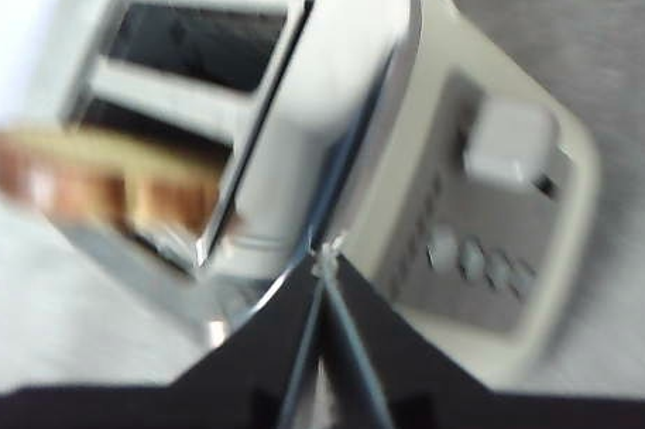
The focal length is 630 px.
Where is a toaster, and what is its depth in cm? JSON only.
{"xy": [378, 133], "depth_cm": 20.1}
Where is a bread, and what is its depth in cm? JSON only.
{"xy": [78, 175], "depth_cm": 21.2}
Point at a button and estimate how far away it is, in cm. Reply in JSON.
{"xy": [442, 236], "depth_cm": 23.1}
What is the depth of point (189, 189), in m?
0.23
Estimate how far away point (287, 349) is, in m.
0.09
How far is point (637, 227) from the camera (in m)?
0.31
